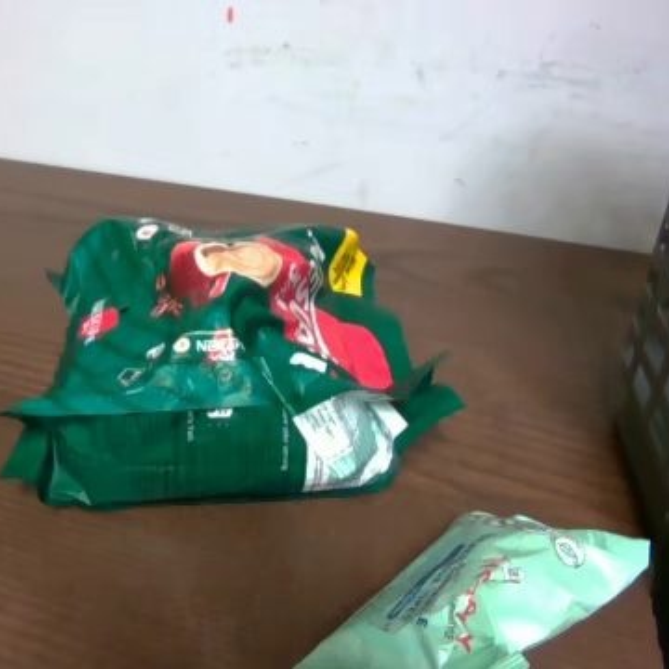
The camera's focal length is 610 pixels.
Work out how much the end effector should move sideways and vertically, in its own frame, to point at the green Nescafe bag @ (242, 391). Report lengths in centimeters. 1.0cm left, then 7.2cm down
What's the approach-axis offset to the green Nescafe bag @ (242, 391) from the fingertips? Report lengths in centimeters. 16.6cm
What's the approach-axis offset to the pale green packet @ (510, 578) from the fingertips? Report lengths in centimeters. 8.4cm
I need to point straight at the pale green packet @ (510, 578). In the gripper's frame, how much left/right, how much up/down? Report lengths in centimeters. 8.8cm right, then 10.0cm down
